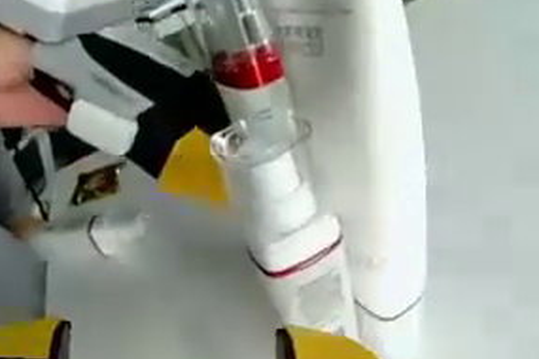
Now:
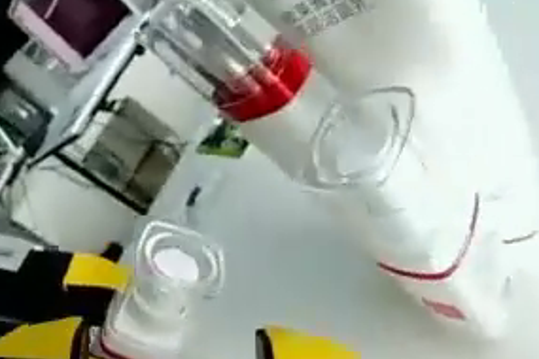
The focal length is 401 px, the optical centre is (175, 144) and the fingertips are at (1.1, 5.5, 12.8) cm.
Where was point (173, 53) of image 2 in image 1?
[201, 17]
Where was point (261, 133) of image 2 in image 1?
[233, 99]
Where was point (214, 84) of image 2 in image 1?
[216, 50]
